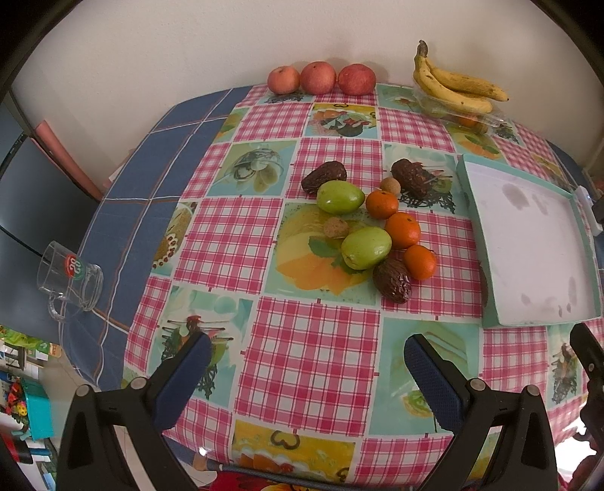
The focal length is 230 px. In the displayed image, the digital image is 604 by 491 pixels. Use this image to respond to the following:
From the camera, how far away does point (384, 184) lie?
255 millimetres

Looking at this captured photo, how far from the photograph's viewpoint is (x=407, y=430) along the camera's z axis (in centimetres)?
16.2

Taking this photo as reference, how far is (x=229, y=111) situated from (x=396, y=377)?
1.823ft

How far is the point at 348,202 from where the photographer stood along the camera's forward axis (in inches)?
9.47

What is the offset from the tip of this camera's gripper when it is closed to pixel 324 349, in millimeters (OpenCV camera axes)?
(17, 44, 78)

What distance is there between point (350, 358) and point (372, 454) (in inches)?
4.03

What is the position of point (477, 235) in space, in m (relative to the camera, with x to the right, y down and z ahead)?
(0.200, -0.034, 0.215)

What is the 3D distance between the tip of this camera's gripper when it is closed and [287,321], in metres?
0.098

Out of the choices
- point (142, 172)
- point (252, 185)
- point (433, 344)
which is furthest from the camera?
point (142, 172)

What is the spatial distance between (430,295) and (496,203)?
18.8cm

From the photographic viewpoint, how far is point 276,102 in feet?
1.275

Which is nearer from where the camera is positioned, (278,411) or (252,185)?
(278,411)

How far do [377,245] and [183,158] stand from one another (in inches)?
15.02

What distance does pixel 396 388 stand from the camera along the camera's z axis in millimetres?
182

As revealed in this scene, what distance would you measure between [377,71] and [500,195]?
38.4 centimetres

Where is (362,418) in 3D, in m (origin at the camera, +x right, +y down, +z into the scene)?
(0.051, 0.140, 0.174)

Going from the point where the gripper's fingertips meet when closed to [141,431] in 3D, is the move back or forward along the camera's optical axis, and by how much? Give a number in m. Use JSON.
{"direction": "back", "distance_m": 0.091}

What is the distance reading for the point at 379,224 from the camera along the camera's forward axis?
25.5cm

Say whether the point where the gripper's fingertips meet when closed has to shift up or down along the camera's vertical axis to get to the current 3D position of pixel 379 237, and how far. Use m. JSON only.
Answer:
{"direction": "up", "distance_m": 0.061}

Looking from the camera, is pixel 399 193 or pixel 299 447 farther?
pixel 399 193

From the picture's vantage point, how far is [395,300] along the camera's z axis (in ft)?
0.679

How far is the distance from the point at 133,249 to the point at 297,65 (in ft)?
1.730

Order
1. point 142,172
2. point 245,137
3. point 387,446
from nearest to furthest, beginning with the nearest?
point 387,446
point 245,137
point 142,172

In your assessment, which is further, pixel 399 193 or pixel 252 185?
pixel 252 185

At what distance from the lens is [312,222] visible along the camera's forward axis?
266mm

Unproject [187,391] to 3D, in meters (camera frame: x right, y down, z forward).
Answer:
(-0.048, 0.051, 0.075)

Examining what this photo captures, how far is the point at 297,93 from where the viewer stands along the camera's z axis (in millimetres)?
405
